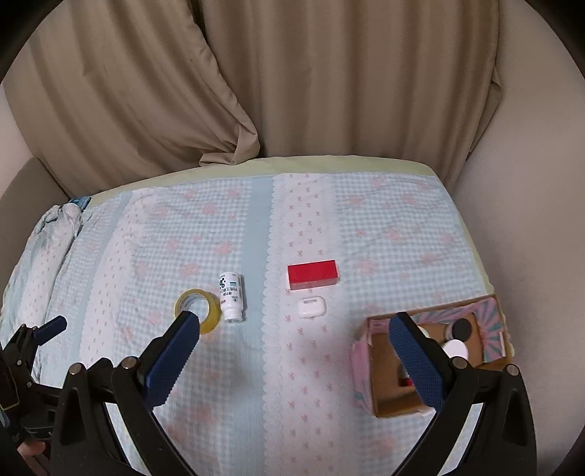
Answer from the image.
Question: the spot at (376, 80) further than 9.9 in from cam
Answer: yes

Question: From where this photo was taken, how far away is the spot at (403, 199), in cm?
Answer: 59.1 cm

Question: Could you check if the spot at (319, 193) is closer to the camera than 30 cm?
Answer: no

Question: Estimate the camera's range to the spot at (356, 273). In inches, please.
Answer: 19.0 in

